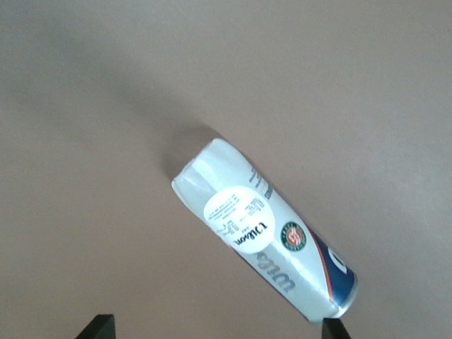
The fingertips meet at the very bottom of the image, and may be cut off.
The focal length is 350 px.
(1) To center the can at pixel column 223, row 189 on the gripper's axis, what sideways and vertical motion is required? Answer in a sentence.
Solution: In the tool frame, pointing the fingers straight at the can at pixel column 223, row 189 calls for a shift of 0.2in to the left and 2.5in up.
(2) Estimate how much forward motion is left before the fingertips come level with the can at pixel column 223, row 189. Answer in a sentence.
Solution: Projected onto the approach axis, the distance from the fingertips to the can at pixel column 223, row 189 comes to 6.2in.
